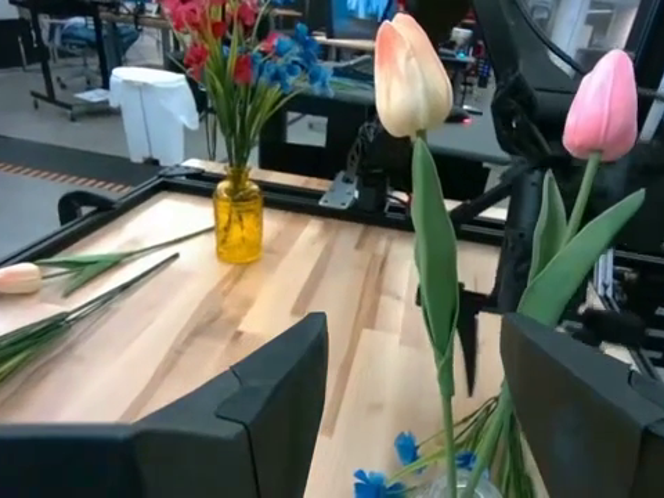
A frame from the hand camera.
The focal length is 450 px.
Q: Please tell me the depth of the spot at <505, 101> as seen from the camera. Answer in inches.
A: Estimated at 15 inches.
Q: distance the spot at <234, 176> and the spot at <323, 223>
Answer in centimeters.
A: Close to 20 centimeters.
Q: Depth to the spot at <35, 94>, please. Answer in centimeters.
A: 439 centimeters from the camera.
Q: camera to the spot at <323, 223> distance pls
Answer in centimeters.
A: The camera is 74 centimeters from the spot at <323, 223>.
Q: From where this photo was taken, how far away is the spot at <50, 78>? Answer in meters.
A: 4.30 meters.
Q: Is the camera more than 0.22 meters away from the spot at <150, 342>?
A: Yes.
